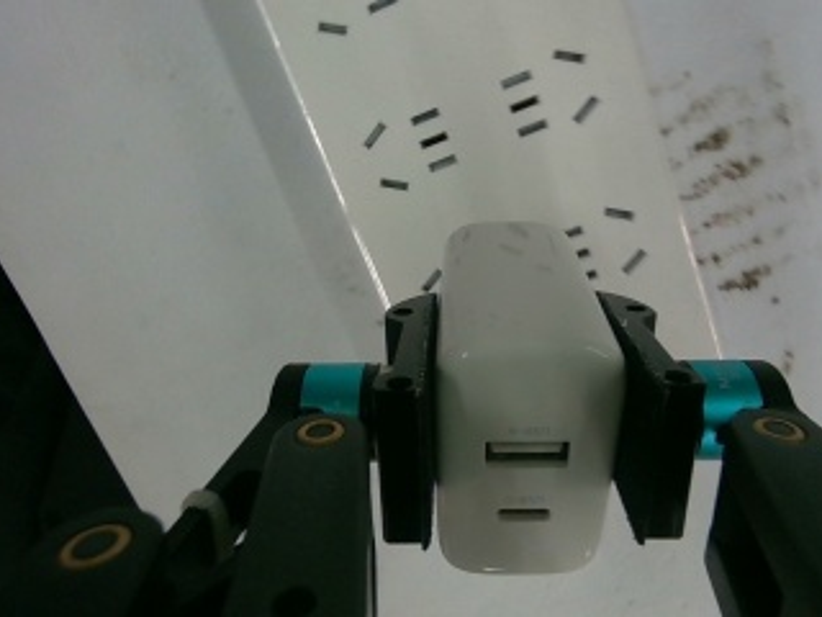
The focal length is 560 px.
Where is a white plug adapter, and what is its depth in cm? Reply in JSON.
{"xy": [530, 358], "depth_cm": 8.2}
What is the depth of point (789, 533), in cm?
5.4
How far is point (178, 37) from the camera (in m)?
0.172
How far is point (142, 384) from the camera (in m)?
0.203
